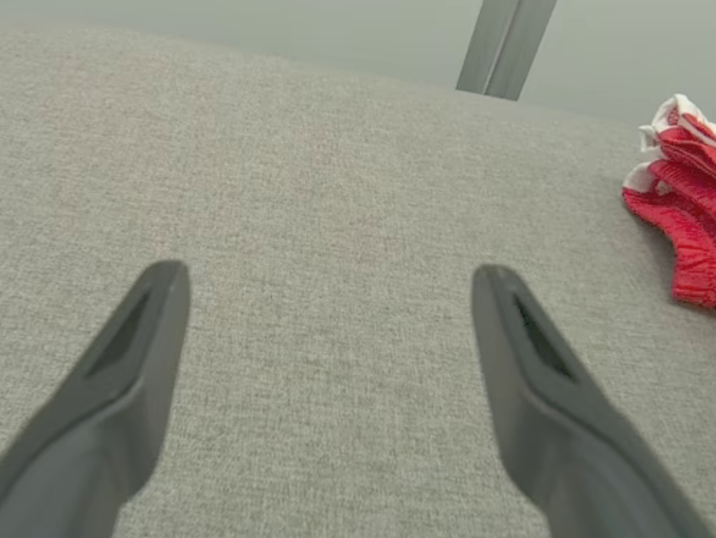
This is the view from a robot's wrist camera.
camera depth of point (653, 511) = 7 cm.
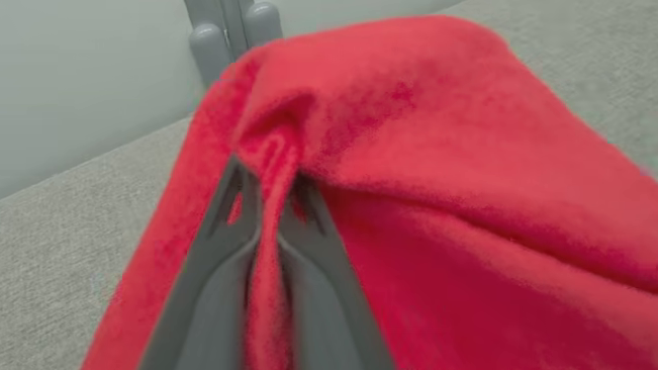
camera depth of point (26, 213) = 23 cm.
